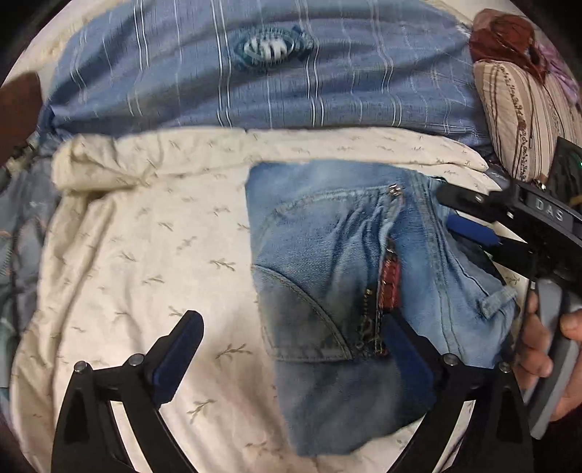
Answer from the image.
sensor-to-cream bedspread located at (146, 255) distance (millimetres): 196
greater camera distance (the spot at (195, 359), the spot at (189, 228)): spot at (189, 228)
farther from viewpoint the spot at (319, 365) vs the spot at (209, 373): spot at (209, 373)
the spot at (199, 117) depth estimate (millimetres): 307
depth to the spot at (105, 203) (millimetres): 245
